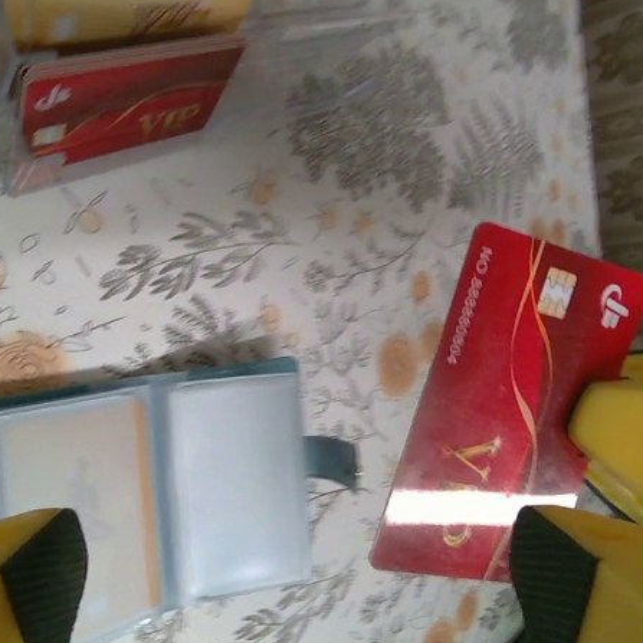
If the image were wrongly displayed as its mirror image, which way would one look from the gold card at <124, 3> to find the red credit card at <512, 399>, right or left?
left
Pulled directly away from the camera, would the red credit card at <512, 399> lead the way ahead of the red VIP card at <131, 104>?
no
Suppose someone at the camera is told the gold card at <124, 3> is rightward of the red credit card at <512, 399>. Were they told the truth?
no
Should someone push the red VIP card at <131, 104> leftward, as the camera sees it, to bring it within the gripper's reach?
no
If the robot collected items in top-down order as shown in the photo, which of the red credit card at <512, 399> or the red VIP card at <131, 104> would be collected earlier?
the red VIP card
